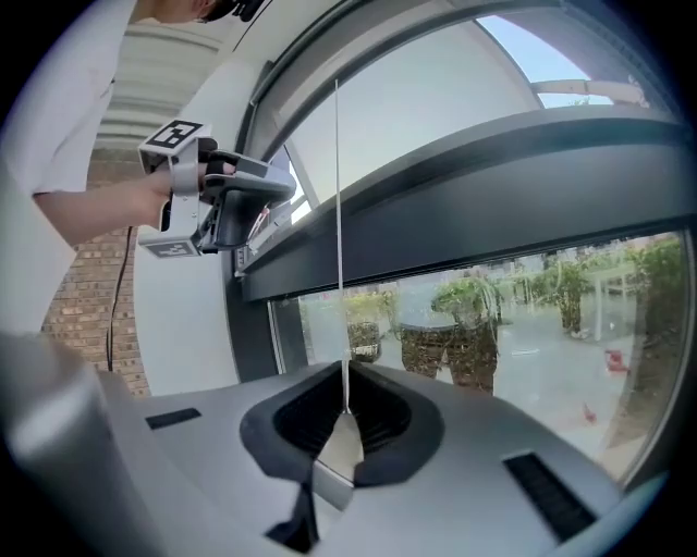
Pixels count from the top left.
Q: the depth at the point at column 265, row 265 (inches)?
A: about 13.0 inches
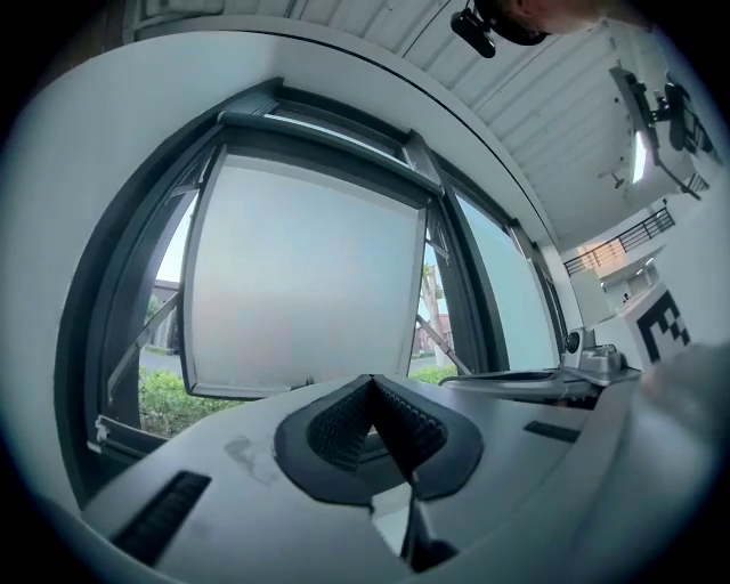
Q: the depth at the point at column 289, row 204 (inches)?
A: about 19.2 inches
